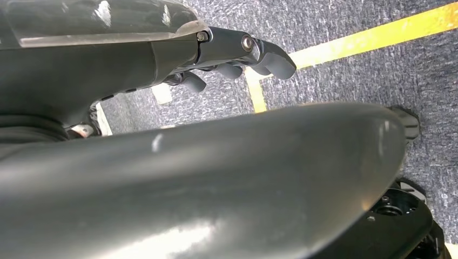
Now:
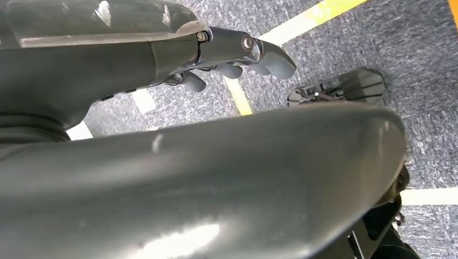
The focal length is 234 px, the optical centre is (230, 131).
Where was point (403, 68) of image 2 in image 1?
[444, 115]
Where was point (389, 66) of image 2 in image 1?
[428, 110]
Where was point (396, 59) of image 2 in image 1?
[437, 104]
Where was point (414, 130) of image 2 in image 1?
[441, 181]
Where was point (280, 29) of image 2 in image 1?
[316, 49]
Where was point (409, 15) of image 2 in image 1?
out of view
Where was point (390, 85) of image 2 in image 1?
[424, 130]
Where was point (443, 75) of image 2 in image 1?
out of view
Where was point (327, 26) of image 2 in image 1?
[368, 56]
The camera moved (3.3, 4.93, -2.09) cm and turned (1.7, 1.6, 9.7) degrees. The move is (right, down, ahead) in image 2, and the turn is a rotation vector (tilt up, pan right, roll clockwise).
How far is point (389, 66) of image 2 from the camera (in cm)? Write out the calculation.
Same point in image 1: (428, 110)
Lens distortion: small
With the camera's turn undone = (428, 110) rotated by (-1.7, -1.6, -9.7) degrees = (411, 86)
Parallax in x = 411 - 389 = 22 px
Pixels from centre = 411 - 230 = 181 px
Depth = (focal length · move right - pixels from centre · move ahead) / parallax = (234 · 3.3 - 181 · (-2.09)) / 22 = (772.2 - (-378.29)) / 22 = 1150.49 / 22 = 52.3 cm
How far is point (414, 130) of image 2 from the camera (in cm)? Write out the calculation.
Same point in image 1: (441, 181)
Lens distortion: small
With the camera's turn undone = (441, 181) rotated by (-1.7, -1.6, -9.7) degrees = (436, 152)
Parallax in x = 436 - 414 = 22 px
Pixels from centre = 436 - 230 = 206 px
Depth = (focal length · move right - pixels from centre · move ahead) / parallax = (234 · 3.3 - 206 · (-2.09)) / 22 = (772.2 - (-430.54)) / 22 = 1202.74 / 22 = 54.7 cm
